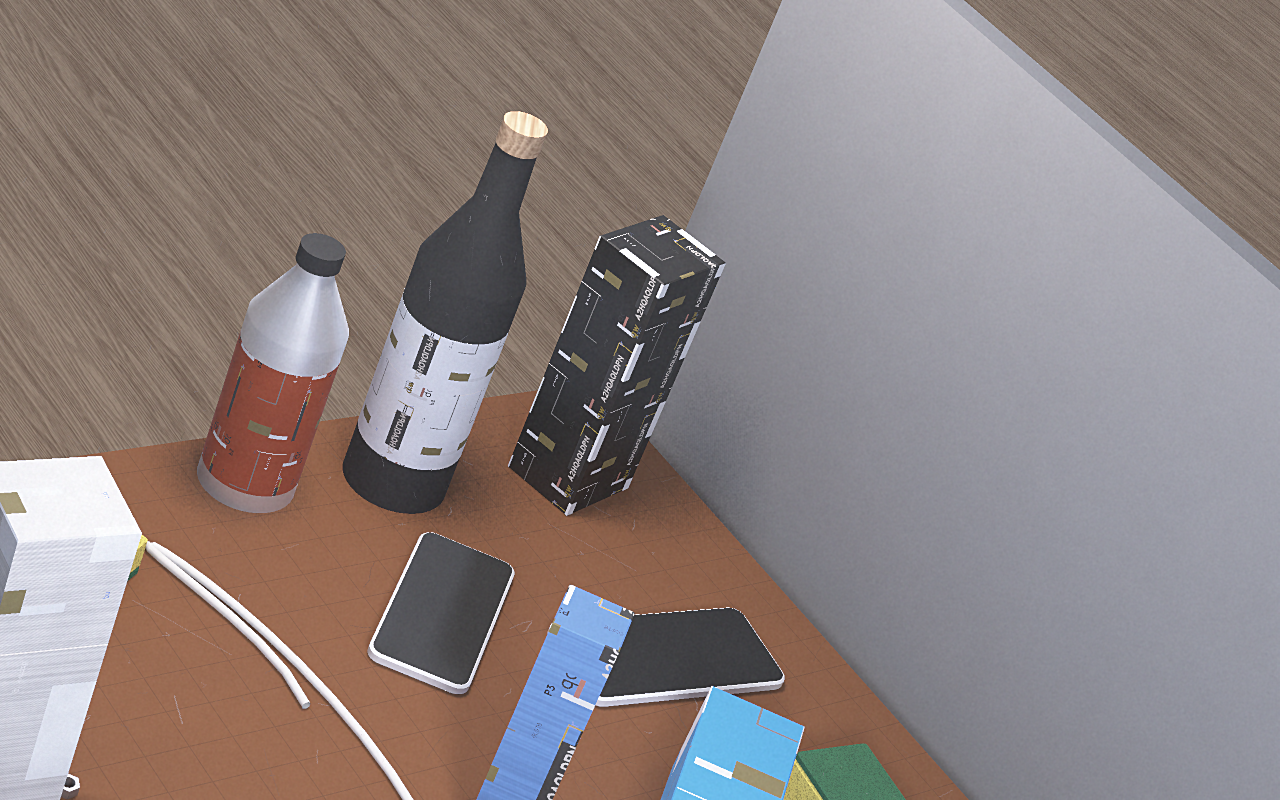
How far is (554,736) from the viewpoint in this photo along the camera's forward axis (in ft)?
5.008

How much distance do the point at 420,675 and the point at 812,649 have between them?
1.038 ft

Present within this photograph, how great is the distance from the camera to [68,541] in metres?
1.365

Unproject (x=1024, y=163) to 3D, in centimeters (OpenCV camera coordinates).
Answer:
(25.5, -15.7, 173.7)

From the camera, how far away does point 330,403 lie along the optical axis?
9.804 feet

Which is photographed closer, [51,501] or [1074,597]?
[51,501]

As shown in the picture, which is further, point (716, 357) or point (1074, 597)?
point (716, 357)

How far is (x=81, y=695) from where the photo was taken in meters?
1.447

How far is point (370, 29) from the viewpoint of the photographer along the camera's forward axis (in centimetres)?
374.2

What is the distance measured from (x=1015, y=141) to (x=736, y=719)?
428mm

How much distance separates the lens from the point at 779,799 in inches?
63.05

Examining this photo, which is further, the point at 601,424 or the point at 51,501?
the point at 601,424

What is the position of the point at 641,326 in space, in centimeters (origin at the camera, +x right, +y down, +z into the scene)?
(0.1, -5.0, 179.8)

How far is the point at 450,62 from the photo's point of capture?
12.288 ft

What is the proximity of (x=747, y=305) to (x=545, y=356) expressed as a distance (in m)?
1.274

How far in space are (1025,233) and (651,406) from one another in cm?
30.7

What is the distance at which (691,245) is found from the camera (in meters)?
1.832

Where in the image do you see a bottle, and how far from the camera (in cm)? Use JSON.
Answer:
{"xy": [446, 336], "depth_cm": 174.1}
